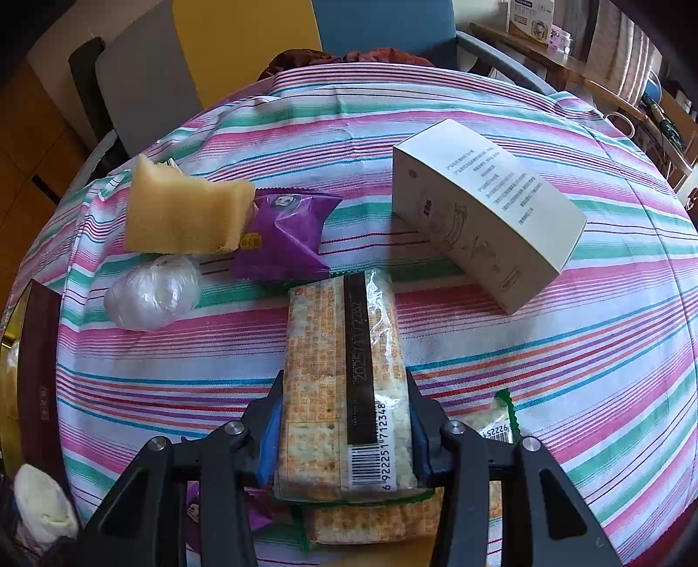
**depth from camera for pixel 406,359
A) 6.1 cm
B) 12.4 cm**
B)

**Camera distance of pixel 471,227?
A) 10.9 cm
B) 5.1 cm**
A)

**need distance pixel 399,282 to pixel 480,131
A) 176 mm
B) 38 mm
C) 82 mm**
A)

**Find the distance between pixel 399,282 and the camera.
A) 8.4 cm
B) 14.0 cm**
B)

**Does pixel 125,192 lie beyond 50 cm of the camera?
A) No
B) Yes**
A)

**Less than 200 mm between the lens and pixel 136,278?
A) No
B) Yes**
B)

